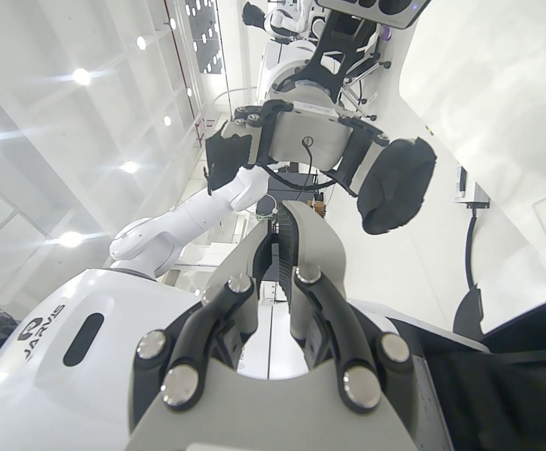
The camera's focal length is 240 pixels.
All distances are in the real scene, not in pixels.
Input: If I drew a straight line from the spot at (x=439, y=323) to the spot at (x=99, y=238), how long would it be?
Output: roughly 5.66 meters
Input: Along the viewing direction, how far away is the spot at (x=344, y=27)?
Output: roughly 0.16 meters
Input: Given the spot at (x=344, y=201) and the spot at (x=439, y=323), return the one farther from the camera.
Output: the spot at (x=344, y=201)
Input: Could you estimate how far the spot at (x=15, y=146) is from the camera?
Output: roughly 3.66 meters
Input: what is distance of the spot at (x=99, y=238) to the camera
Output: roughly 4.87 meters
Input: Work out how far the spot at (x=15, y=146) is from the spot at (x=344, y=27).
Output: roughly 5.41 meters
